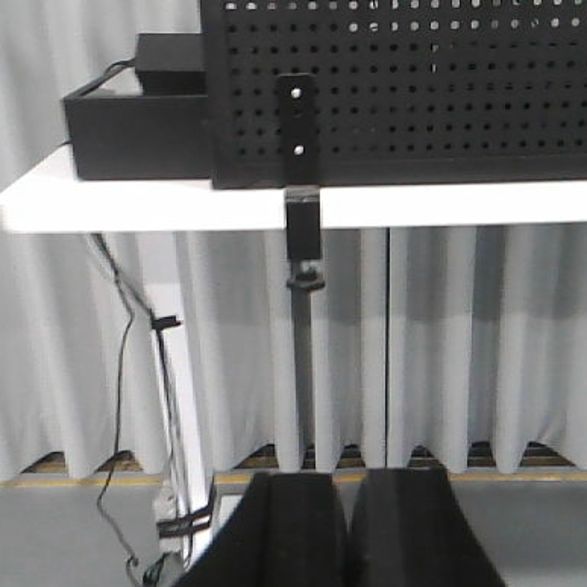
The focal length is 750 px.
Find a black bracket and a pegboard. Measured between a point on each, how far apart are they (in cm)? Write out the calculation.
Black bracket: pixel (296, 90), depth ≈ 62.1 cm
Pegboard: pixel (442, 90), depth ≈ 62.5 cm
Offset in the image plane ≈ 12.1 cm
Depth offset = 62.5 - 62.1 = 0.4 cm
Distance = √(offset in the image plane² + depth offset²) = √(12.1² + 0.4²) = 12.1 cm
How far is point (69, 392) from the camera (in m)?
1.537
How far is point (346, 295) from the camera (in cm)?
146.3
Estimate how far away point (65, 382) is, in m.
1.526
